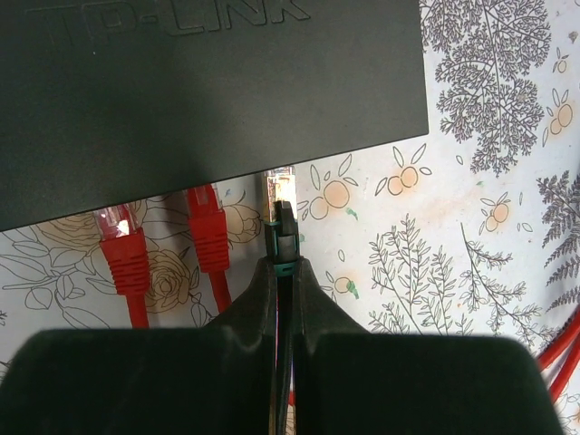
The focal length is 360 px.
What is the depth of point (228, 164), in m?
0.115
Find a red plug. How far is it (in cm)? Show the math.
Location: (123, 246)
Opposite edges: (111, 271), (148, 263)
Size in pixels = √((148 − 111)² + (271 − 263)²) = 38 px
Real size ≈ 1.2 cm
Depth = focal length × real size ÷ size in pixels = 360 × 1.2 ÷ 38 = 11.4 cm
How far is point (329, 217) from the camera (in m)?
0.157
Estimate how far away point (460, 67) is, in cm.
15.9
